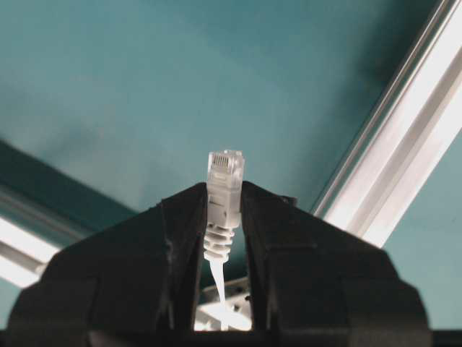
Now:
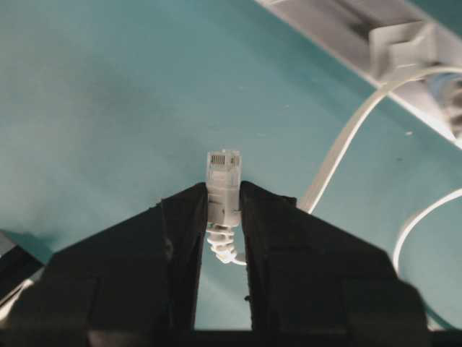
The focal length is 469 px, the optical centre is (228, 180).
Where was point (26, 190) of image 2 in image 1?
out of view
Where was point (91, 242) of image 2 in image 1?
on the gripper
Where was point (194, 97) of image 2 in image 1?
out of view
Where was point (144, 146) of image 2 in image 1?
out of view
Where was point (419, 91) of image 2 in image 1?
hidden
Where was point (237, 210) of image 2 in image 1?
moved
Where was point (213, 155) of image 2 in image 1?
moved
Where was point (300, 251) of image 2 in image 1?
on the gripper
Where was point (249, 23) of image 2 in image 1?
out of view
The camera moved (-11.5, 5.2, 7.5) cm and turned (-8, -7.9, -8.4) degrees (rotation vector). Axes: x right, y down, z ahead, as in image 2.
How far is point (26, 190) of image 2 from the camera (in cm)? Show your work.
In image 1: out of view, so can't triangulate
Depth ≈ 27.6 cm
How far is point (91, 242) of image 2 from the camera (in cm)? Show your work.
In image 1: it moves with the camera, so can't triangulate
Depth ≈ 8.9 cm
